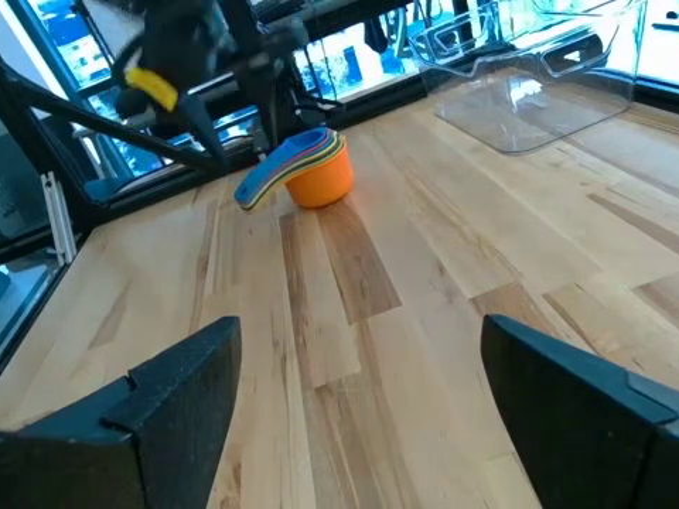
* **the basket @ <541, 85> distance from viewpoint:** 46 cm
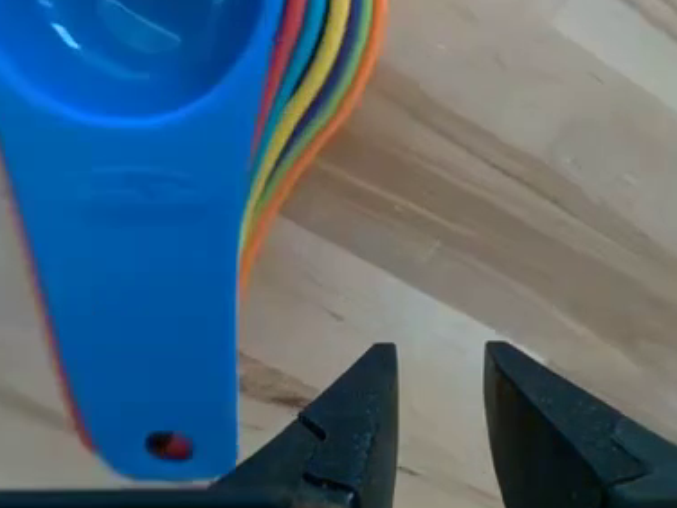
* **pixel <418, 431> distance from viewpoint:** 19 cm
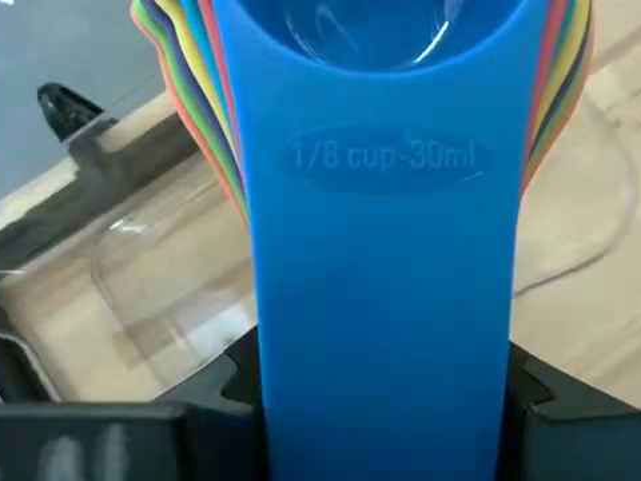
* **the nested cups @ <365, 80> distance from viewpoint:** 5 cm
